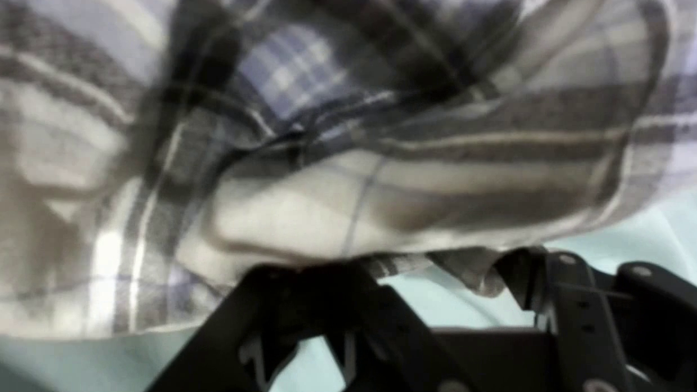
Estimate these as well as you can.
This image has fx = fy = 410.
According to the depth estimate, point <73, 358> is 18.5 cm from the camera.
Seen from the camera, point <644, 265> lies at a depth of 11.8 cm.
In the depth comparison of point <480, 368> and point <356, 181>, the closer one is point <480, 368>.
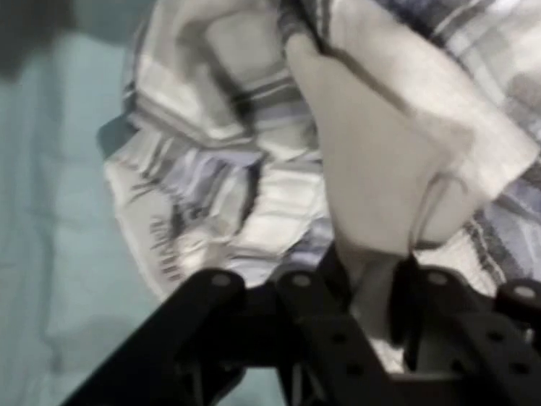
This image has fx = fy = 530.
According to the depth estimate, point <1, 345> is 43.1 cm from the camera.
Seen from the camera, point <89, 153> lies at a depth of 32.2 cm.
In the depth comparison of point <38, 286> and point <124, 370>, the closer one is point <124, 370>.
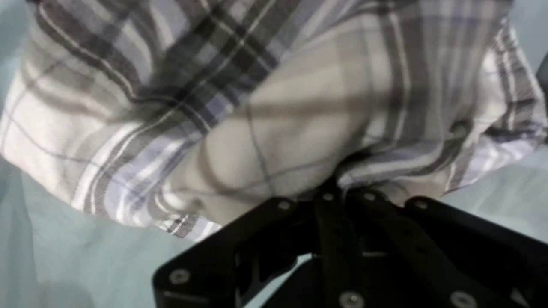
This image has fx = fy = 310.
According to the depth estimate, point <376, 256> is 9.8 cm from the camera.
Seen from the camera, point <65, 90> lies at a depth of 13.9 cm.
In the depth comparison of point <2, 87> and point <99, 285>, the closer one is point <2, 87>.
